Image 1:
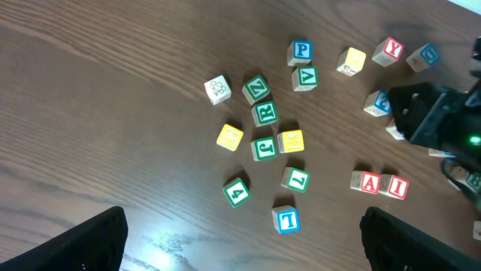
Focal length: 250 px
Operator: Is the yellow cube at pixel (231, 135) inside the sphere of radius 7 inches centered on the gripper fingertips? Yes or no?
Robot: no
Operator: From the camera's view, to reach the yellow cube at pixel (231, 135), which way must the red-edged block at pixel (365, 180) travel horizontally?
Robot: left
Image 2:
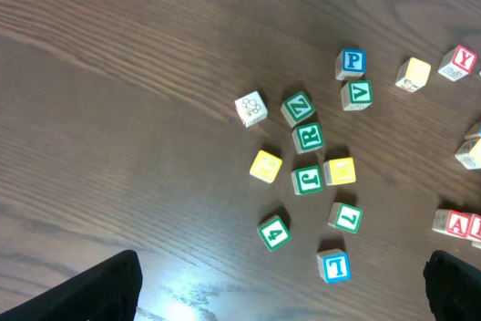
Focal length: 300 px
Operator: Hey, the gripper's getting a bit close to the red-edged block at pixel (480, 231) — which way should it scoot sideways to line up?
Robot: right
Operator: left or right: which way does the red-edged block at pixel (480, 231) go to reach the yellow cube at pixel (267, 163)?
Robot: left
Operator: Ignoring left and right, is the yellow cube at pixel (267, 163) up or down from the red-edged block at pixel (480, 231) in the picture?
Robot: up
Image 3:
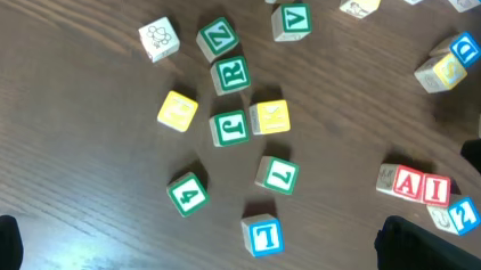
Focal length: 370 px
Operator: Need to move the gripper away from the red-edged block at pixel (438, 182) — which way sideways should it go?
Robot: left
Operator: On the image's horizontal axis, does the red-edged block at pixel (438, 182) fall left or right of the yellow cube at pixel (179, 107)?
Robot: right
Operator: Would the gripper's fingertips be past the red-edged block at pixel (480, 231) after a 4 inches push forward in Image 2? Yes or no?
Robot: no
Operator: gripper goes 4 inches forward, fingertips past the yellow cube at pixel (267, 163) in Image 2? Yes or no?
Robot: no
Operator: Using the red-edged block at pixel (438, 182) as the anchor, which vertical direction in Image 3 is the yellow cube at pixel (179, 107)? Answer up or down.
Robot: up
